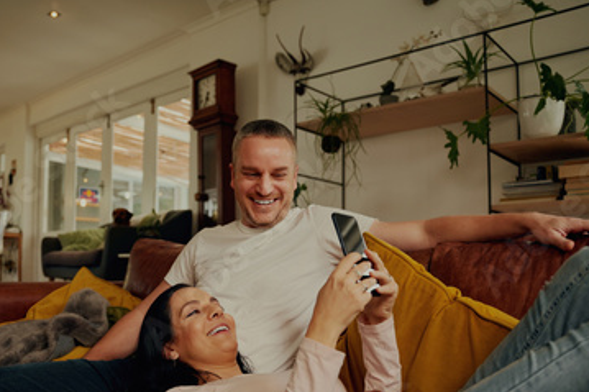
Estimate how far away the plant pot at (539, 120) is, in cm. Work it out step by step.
Edge pixels: (518, 116), (564, 116)
True span ≈ 22.8 cm
Span in the image = 564 − 518 = 46 px
Focal length ≈ 530 px
Depth = focal length × true span / span in the image = 530 × 22.8 / 46 = 262.7 cm
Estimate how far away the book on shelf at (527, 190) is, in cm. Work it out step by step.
Edge pixels: (501, 191), (562, 188)
True span ≈ 31.6 cm
Span in the image = √((562 − 501)² + (191 − 188)²) = 61 px
Depth = focal length × true span / span in the image = 530 × 31.6 / 61 = 274.6 cm
